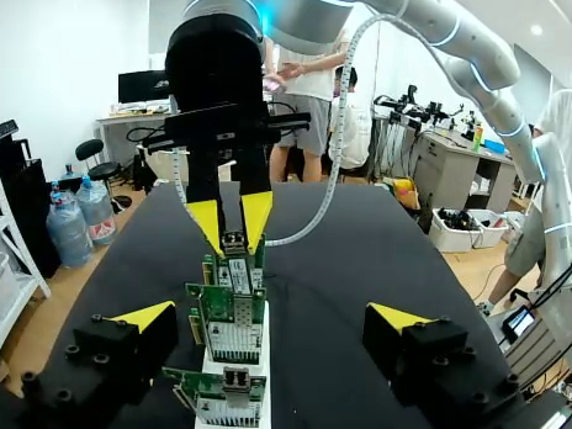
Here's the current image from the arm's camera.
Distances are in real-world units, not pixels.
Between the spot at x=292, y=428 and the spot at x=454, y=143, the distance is 2.192m.
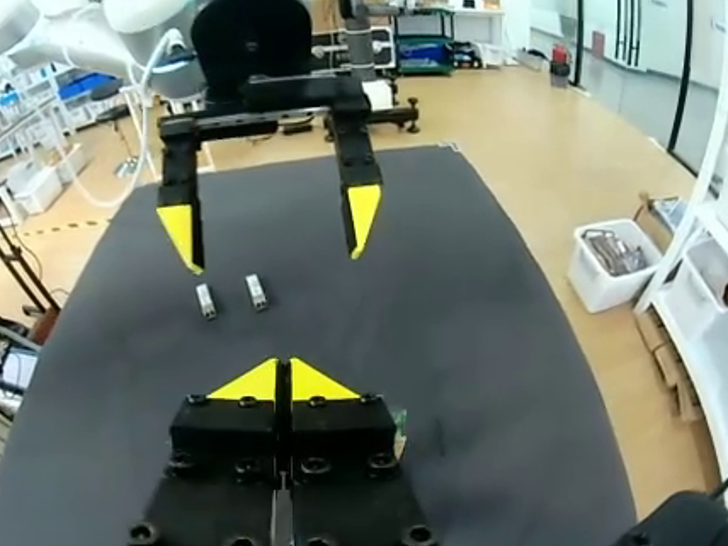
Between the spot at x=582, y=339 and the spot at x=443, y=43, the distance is 3.156m.
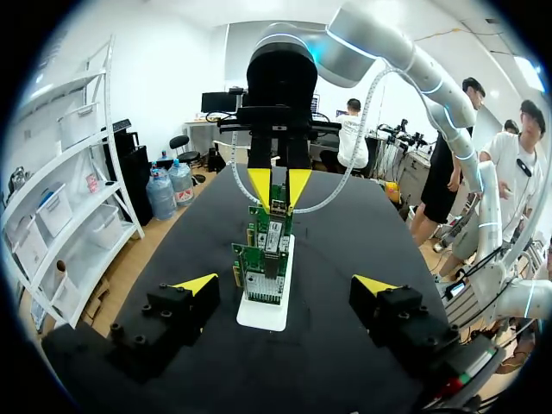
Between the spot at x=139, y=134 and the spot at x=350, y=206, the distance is 2.185m.
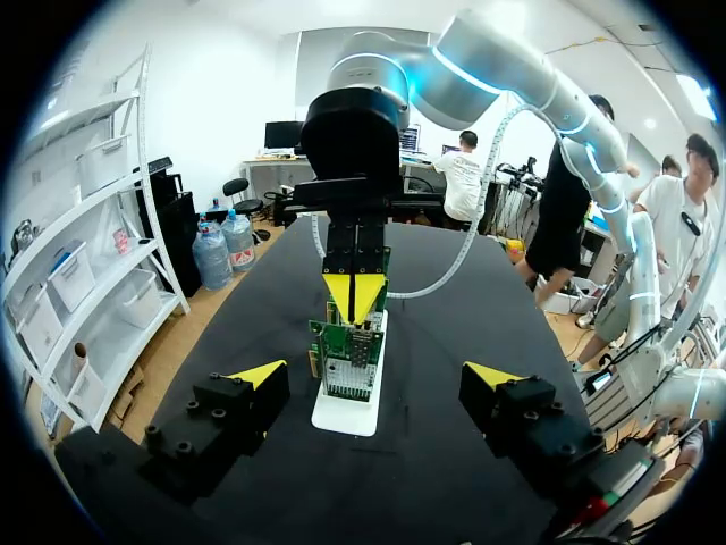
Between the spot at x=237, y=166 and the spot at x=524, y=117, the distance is 3.551m.
